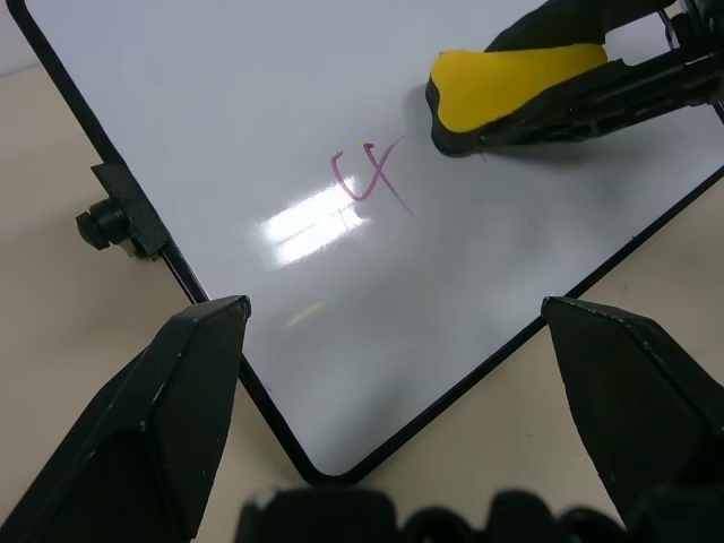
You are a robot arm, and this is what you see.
### If you stretched a string from the small black knob at (108, 221) straight to pixel (396, 477), how long would it be (m)? Number only.
0.127

### quick q: pixel (396, 477) under 0.1 meters from the cam? Return a boolean.
false

### Going by depth from the camera, is pixel (177, 482) the nearer one relative to the eraser at (509, 84)? Return a boolean.
true

### What's farther from the viewpoint: the small black knob at (108, 221) or pixel (293, 221)?
pixel (293, 221)

